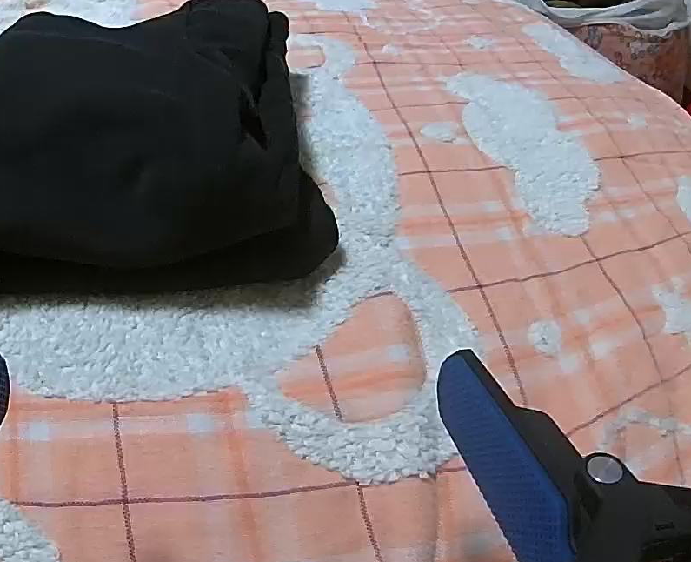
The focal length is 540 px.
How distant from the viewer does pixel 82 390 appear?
0.587 ft

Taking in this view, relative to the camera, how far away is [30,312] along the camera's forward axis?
19.5cm

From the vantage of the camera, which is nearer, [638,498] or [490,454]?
[638,498]

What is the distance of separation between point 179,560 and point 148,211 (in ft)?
0.431

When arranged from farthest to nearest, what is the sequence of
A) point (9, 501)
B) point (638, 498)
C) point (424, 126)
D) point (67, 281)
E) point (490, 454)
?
point (424, 126) → point (67, 281) → point (9, 501) → point (490, 454) → point (638, 498)

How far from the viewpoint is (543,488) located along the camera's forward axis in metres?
0.075

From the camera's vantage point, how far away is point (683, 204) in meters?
0.306

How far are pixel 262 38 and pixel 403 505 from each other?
24.2 cm

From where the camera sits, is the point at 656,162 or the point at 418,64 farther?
the point at 418,64

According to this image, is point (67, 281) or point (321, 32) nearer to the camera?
point (67, 281)

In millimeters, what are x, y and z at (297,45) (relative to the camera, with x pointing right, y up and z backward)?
(-34, 191, -405)

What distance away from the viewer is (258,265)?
0.712 feet

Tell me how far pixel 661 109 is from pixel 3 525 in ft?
1.724

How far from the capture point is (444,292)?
0.229 m

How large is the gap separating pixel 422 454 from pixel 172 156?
14.8 cm

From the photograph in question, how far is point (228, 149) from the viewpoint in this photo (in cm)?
19.2

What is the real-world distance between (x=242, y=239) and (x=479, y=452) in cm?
13.3

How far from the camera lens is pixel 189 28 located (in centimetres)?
27.4

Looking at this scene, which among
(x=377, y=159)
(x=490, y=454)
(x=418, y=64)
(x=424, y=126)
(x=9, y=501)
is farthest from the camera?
(x=418, y=64)

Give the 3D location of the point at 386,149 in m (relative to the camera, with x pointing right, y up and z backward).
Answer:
(0.024, 0.073, -0.294)

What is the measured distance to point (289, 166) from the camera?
8.07 inches

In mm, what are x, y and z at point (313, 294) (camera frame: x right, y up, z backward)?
(-13, -6, -224)

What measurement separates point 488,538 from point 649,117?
36.1 cm
